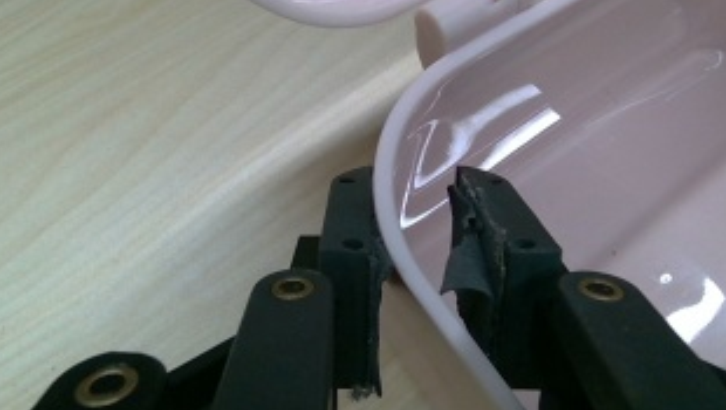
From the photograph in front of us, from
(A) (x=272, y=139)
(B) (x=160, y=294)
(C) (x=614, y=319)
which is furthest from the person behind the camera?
(A) (x=272, y=139)

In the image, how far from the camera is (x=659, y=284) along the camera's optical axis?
19.8 centimetres

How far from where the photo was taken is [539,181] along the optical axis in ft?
0.693

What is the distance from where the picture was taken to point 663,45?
0.744 ft

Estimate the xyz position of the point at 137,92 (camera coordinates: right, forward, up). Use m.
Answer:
(-0.097, 0.218, 0.048)

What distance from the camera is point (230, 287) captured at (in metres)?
0.194

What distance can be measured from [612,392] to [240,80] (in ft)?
0.649

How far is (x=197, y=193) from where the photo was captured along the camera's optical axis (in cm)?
20.5

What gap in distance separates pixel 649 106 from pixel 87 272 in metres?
0.244

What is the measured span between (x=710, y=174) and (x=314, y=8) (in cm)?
19.9

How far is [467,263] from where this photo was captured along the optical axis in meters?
0.090

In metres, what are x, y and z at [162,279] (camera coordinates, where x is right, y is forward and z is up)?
(-0.076, 0.194, -0.028)

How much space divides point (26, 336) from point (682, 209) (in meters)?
0.259

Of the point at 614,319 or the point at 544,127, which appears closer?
the point at 614,319

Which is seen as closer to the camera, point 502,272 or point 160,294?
point 502,272

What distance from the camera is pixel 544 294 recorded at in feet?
0.260

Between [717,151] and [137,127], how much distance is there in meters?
0.249

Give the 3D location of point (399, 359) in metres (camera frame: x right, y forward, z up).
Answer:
(0.013, 0.188, -0.056)

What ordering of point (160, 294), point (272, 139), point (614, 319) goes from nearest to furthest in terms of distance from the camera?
point (614, 319)
point (160, 294)
point (272, 139)

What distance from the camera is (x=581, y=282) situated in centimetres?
7.3

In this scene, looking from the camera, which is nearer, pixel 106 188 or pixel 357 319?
pixel 357 319

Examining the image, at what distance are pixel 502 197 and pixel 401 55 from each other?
5.74 inches

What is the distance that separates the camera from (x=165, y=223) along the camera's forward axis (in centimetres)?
20.1
